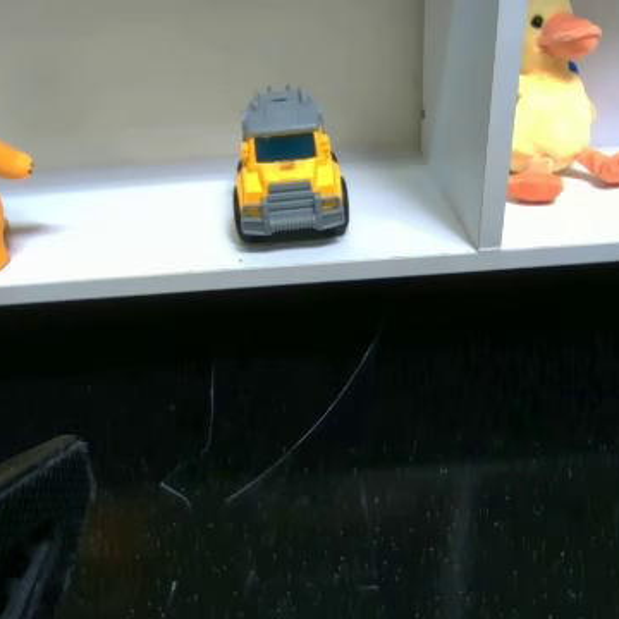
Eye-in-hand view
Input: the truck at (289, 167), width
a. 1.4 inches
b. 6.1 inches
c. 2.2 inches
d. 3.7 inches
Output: c
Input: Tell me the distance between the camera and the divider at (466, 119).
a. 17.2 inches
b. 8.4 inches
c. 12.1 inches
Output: c
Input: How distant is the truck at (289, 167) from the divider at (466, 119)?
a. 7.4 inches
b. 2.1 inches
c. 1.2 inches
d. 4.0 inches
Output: d
